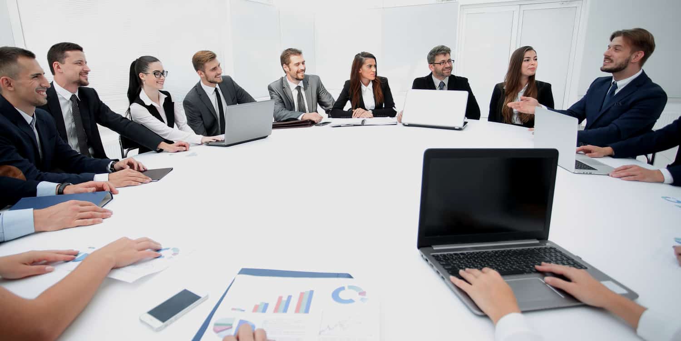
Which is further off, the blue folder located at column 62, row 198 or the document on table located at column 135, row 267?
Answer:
the blue folder
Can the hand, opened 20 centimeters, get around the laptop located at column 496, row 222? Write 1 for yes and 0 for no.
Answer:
0
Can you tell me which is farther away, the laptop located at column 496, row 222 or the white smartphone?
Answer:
the laptop
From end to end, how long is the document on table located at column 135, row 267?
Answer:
28.6 centimeters
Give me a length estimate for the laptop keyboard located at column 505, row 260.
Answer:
29.4 centimeters
